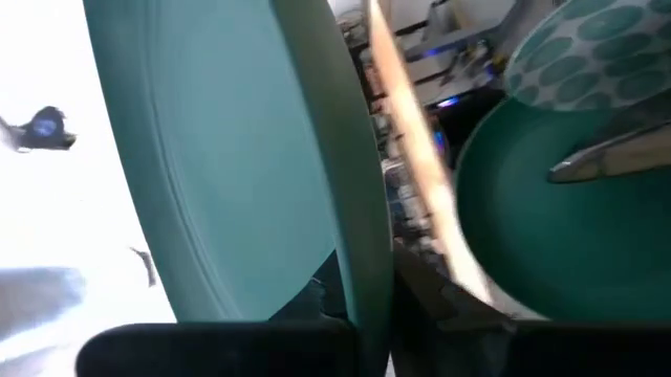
| pixel [16, 86] z distance from camera | 233.9 centimeters |
| front-most of the dark green plate at [566, 241], the patterned glassy plate at [598, 52] | the patterned glassy plate |
| pixel [437, 175] depth | 179.2 centimeters |
| nearer to lens (pixel [395, 148] / pixel [505, 168]) | pixel [505, 168] |
| pixel [566, 170] camera range | 27.2 centimeters |
| pixel [331, 295] z distance from camera | 6.7 centimeters |
| 3D distance between pixel [395, 148] and the dark green plate at [566, 241] | 239.4 centimeters |
